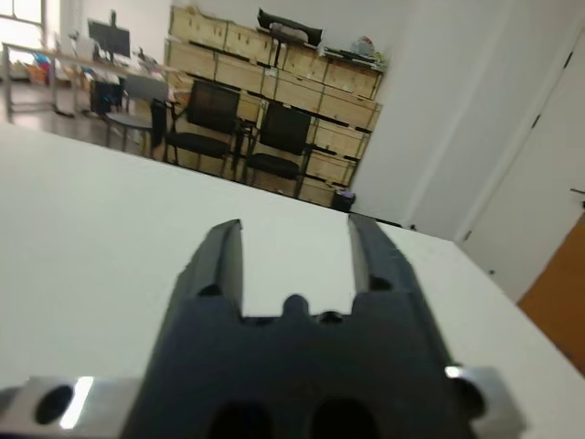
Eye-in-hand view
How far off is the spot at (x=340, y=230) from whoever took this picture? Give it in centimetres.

56.2 centimetres

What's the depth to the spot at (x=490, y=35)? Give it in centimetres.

211.7 centimetres

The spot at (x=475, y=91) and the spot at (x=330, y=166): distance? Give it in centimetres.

138.0 centimetres

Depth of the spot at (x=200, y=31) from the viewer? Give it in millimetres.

2565 millimetres

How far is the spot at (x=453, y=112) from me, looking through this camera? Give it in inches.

93.0 inches

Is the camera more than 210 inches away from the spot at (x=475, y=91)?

nope

